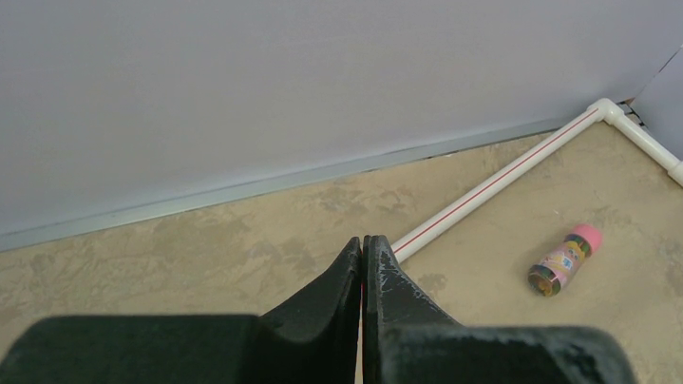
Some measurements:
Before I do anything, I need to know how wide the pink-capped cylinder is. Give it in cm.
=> 3.9
